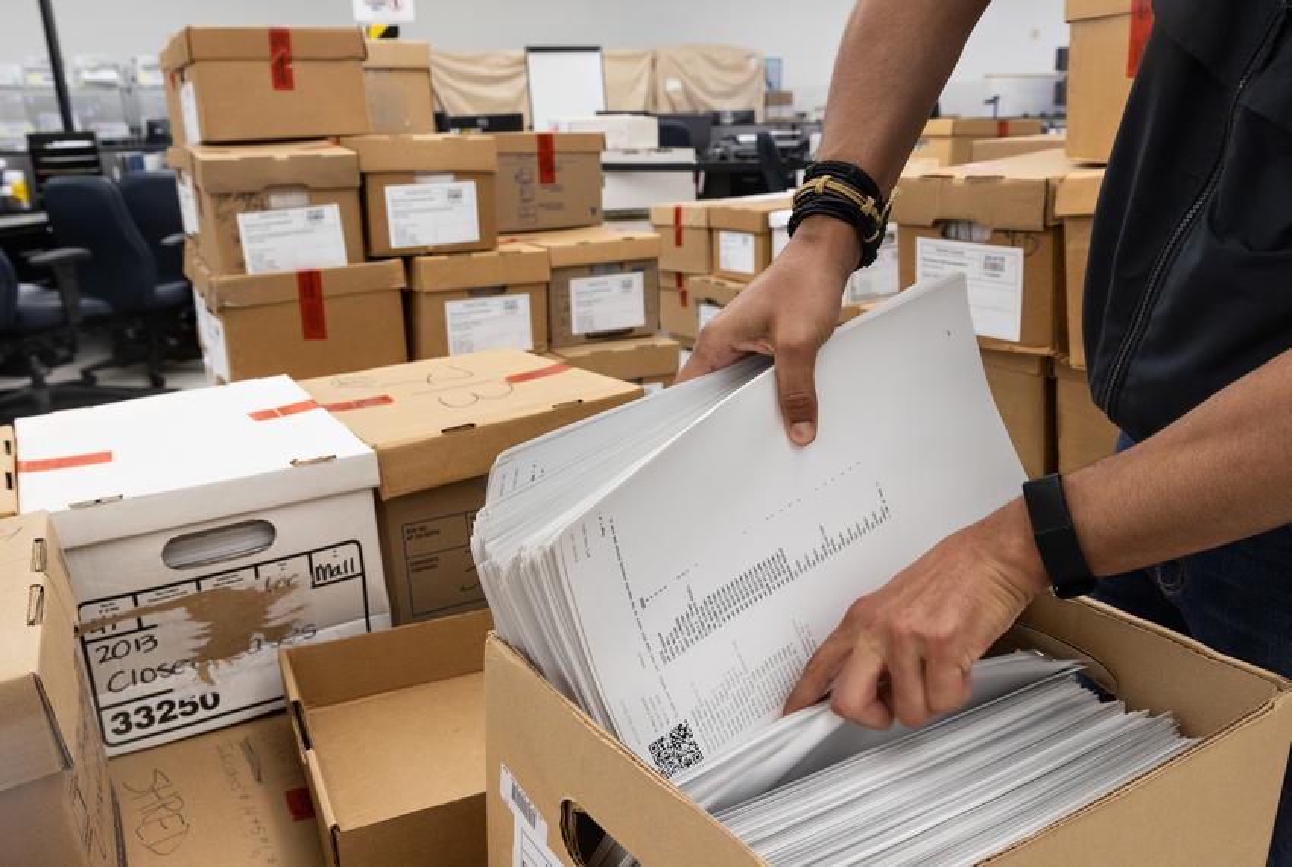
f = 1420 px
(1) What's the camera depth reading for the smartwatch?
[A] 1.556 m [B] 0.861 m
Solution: [B] 0.861 m
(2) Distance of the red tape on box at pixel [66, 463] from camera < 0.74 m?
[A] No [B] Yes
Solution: [A] No
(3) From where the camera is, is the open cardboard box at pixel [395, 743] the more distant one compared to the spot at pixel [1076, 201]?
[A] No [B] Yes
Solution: [A] No
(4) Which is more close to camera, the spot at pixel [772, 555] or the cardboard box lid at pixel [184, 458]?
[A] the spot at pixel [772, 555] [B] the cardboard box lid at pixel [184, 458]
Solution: [A] the spot at pixel [772, 555]
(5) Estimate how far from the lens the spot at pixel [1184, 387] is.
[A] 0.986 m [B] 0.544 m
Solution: [A] 0.986 m
